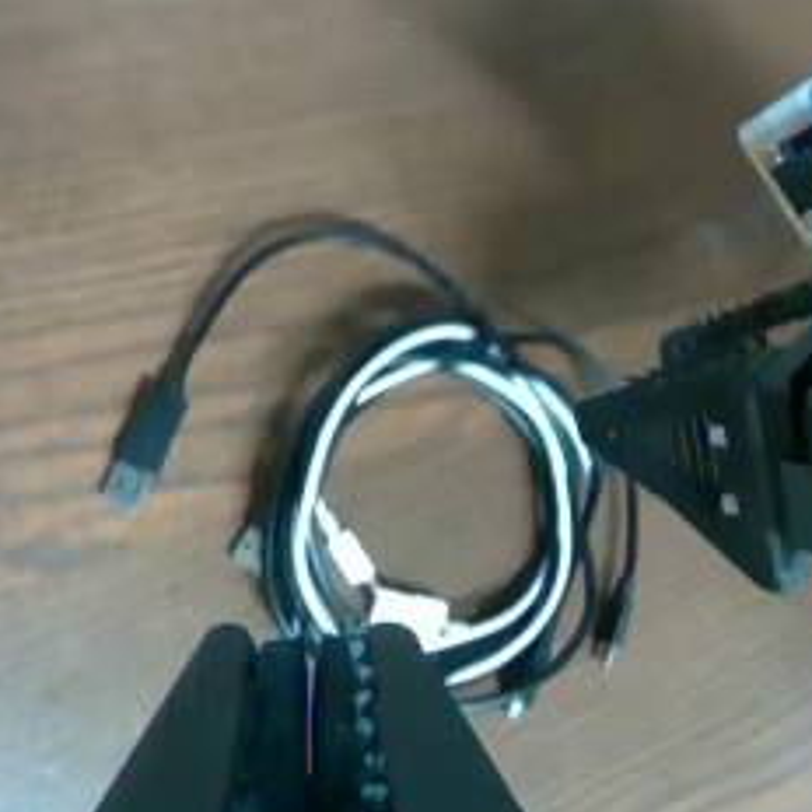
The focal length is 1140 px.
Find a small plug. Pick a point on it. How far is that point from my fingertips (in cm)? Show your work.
Where the fingertips would meet: pixel (301, 687), depth: about 9.5 cm
Small plug: pixel (159, 400), depth: about 37.4 cm
Forward = object depth - fingertip depth = 37.4 - 9.5 = 27.9 cm
Right of the fingertips: about -4.9 cm
Down from the fingertips: about 0.4 cm
Distance = sqrt(forward^2 + right^2 + down^2) = sqrt(27.9^2 + (-4.9)^2 + 0.4^2) = 28.3 cm
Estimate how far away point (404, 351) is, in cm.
39.8
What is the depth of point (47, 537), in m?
0.35
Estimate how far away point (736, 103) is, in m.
0.52
